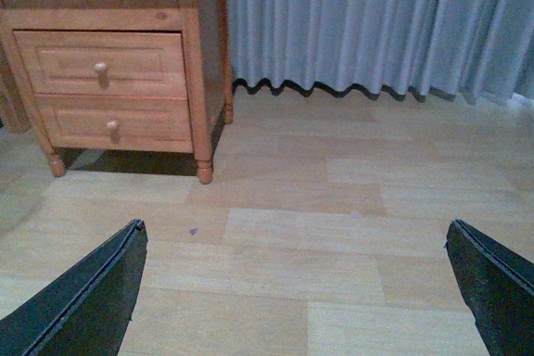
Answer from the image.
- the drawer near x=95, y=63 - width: 14.3 centimeters
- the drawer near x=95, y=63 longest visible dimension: 35.9 centimeters
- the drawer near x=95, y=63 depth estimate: 81.1 centimeters
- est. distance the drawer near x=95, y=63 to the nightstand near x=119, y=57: 5.6 centimeters
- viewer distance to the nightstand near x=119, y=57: 80.3 centimeters
